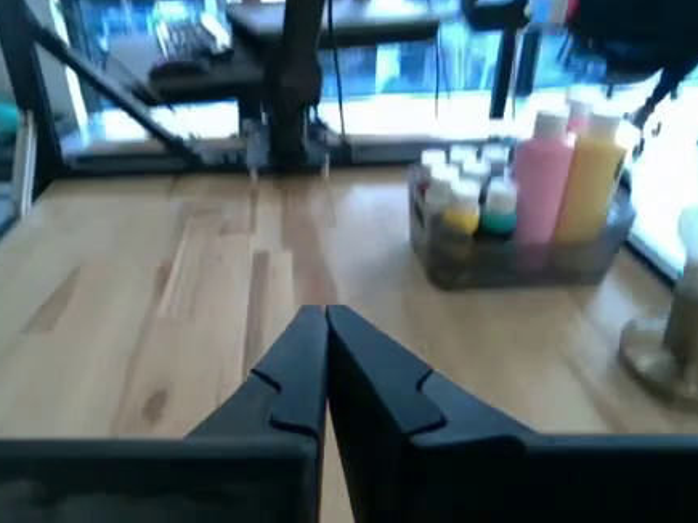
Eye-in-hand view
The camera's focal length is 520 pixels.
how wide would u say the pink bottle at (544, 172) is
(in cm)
4.6 cm
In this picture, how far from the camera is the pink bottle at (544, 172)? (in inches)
18.7 in
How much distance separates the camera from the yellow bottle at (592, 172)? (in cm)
47.1 cm
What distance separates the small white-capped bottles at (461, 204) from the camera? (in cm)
48.2 cm
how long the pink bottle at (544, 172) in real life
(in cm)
12.3 cm
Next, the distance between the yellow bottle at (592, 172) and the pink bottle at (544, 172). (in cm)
4.3 cm
